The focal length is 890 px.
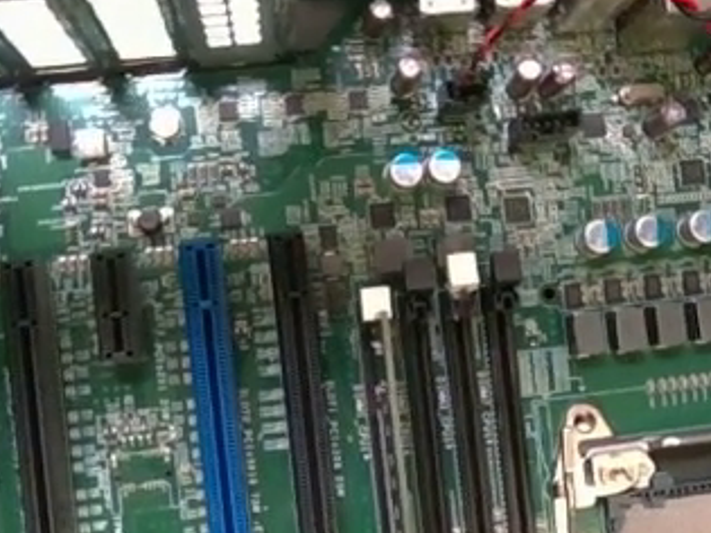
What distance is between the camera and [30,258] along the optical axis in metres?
0.203

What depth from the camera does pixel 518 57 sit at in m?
0.226

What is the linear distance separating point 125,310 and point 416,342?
6.8cm

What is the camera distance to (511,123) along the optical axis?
21.9 cm

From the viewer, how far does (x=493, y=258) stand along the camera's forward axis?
20.2cm

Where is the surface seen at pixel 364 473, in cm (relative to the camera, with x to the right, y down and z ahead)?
(0.2, 5.0, 21.4)

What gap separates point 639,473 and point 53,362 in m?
0.144

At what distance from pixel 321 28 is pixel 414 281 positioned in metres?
0.070

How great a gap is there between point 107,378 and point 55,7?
0.278 feet

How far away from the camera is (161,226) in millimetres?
215

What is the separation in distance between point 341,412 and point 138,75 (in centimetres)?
9.6

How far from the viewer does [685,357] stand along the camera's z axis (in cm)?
22.2

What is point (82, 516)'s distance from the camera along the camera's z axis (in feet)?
0.682

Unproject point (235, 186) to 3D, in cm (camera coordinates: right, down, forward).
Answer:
(-2.9, -1.9, 21.8)

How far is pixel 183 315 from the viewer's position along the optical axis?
0.207m

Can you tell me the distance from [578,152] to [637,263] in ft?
0.103

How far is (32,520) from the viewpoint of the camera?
0.650 feet

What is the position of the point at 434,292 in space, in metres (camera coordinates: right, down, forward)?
(0.019, 0.007, 0.216)
